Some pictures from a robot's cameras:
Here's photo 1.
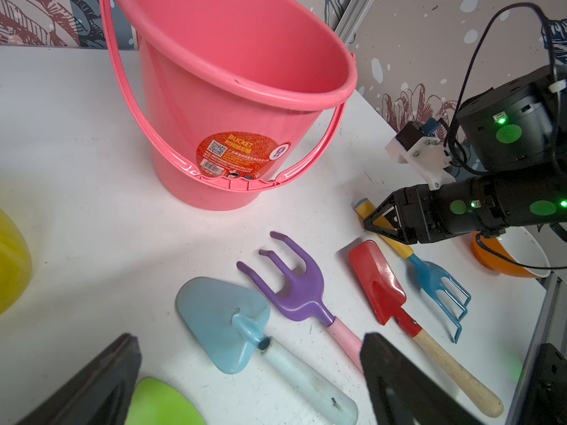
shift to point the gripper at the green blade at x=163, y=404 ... 7 cm left, then 12 cm down
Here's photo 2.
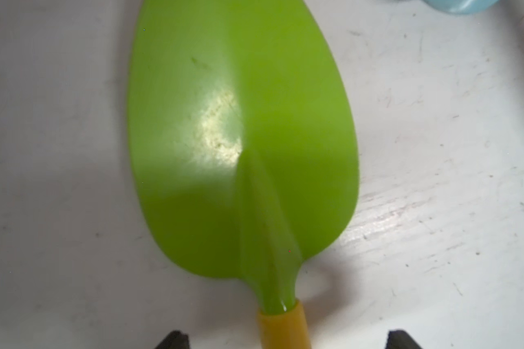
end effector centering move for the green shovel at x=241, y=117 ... 1 cm left, then 7 cm up
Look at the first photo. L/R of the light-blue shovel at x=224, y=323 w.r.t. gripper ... left
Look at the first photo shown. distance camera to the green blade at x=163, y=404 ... 18 cm
